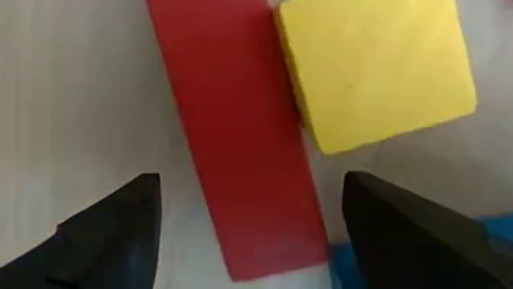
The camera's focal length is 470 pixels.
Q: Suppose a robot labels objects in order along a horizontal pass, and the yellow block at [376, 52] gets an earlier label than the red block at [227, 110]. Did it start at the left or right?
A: right
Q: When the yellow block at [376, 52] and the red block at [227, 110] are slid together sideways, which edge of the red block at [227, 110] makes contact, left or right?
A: right
